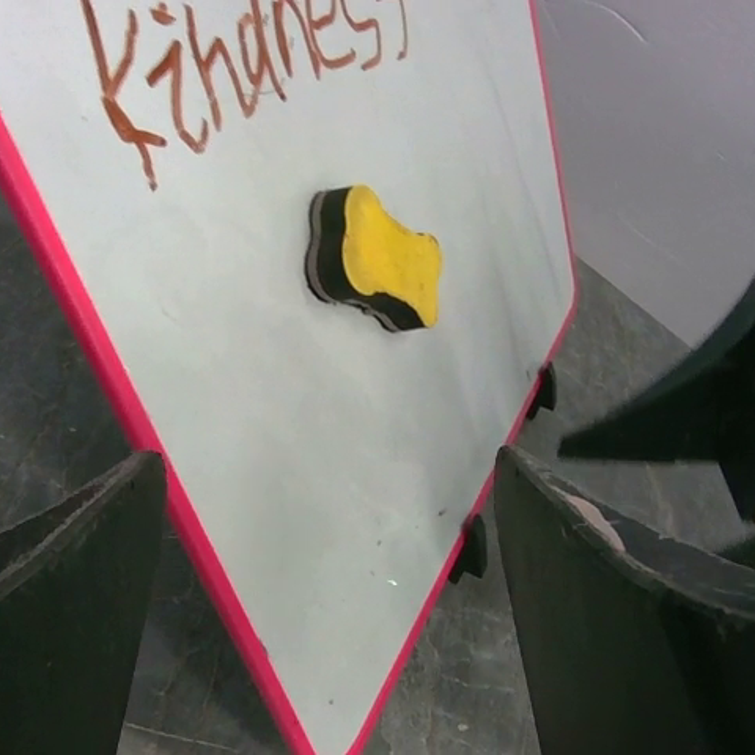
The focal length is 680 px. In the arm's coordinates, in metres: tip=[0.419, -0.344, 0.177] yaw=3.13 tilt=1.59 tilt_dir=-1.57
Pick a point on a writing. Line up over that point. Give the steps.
Writing: at (299, 38)
Going straight down, the gripper lands at: (230, 585)
Gap right in the picture ≈ -0.020 m, after correcting for the viewing angle (in raw pixels, the point is right of the landing spot)
Gap up in the picture ≈ 0.156 m
Picture right, in the arm's axes = (cos(yaw), sin(yaw)) = (cos(3.13), sin(3.13)) = (-1.000, 0.012)
Picture up, in the arm's axes = (-sin(yaw), cos(yaw)) = (-0.012, -1.000)
Move = gap right × picture right + gap up × picture up = -0.020 × (-1.000, 0.012) + 0.156 × (-0.012, -1.000) = (0.018, -0.156) m
Goal = tip + move = (0.419, -0.344) + (0.018, -0.156) = (0.437, -0.500) m
Distance to move = √(0.018² + (-0.156)²) = 0.157 m
Lined up before the move (within 0.02 m)? 0.157 ≥ 0.02, so no
